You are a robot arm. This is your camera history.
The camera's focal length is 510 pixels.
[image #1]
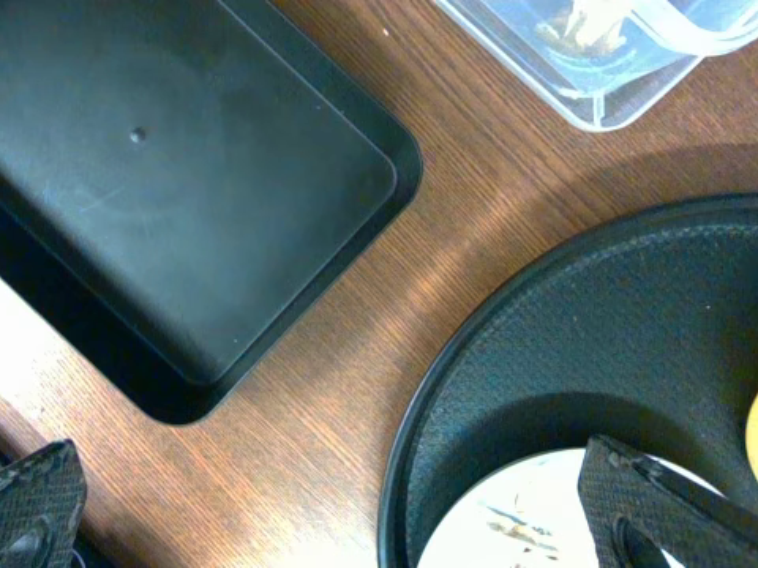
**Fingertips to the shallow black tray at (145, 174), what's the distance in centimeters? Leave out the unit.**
23.4

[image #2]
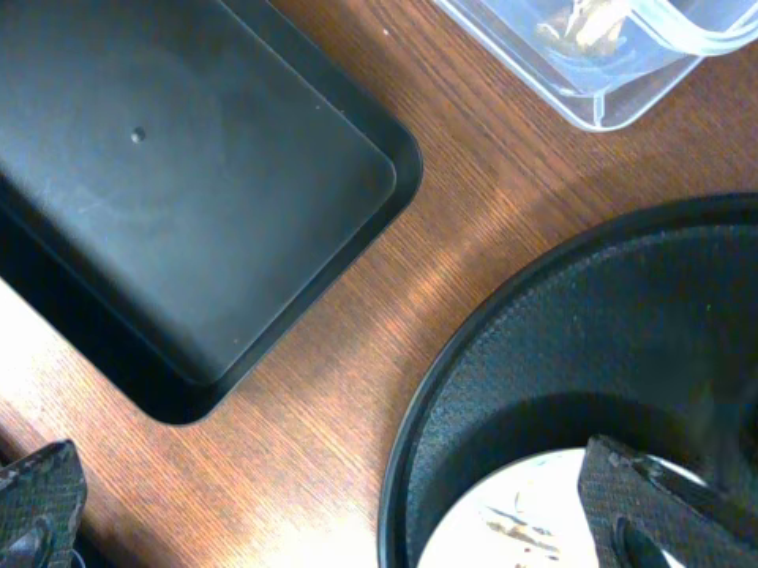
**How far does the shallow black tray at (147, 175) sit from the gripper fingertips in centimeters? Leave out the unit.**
23.3

